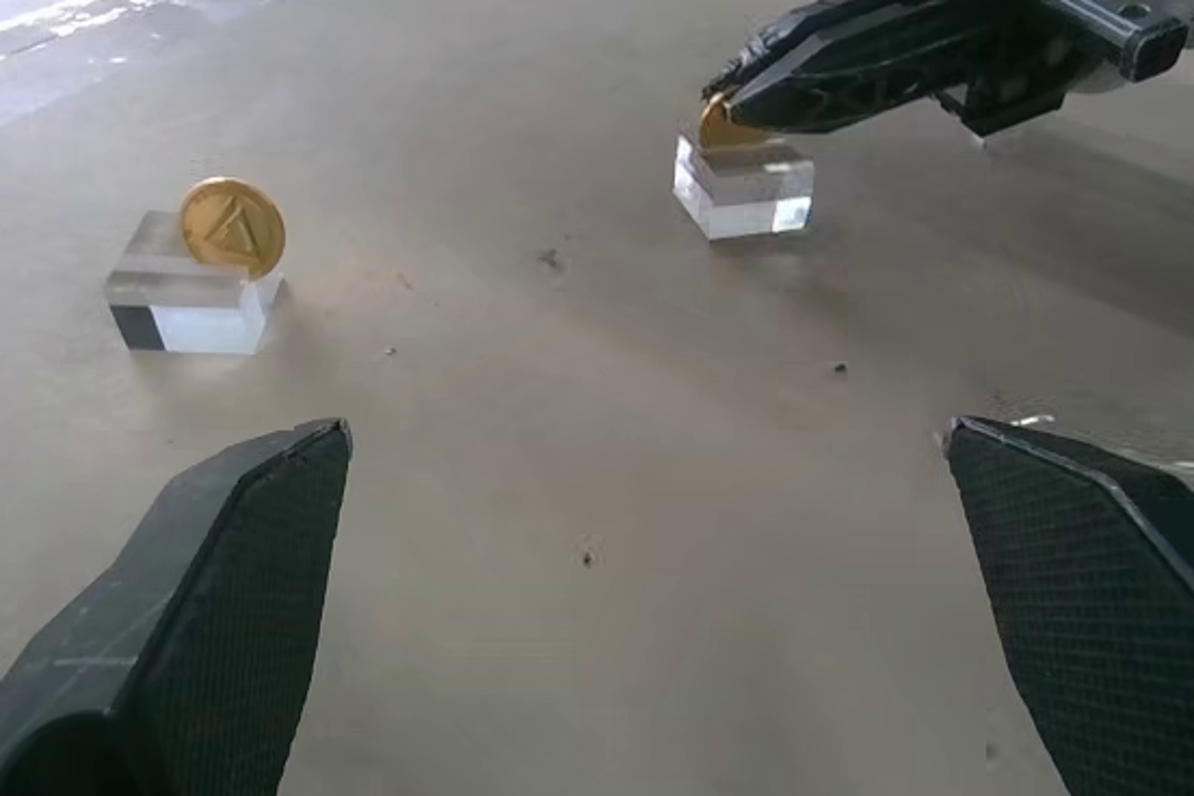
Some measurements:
Question: Could you tell me whether the gold coin at x=232, y=221 would fit into a gap 0.04 m wide? True or false?
Answer: true

Question: How far off is the gold coin at x=232, y=221 from whoever took this picture? [meters]
Answer: 0.19 m

